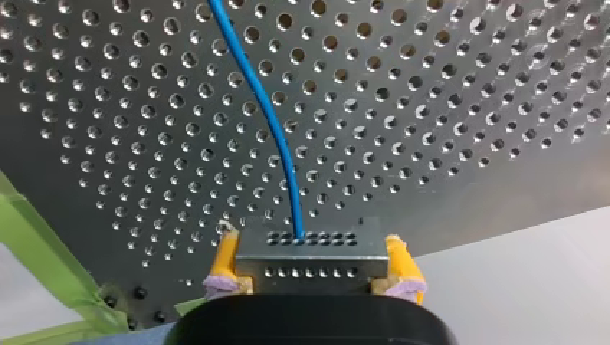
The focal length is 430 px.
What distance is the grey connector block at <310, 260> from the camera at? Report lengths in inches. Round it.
4 inches

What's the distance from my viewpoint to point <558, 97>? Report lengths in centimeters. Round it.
27 centimeters

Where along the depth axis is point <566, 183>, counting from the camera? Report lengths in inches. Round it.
12 inches

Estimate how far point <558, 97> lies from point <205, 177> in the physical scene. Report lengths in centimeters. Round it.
23 centimeters

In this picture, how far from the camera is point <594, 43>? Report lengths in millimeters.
244 millimeters

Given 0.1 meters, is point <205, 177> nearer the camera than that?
no

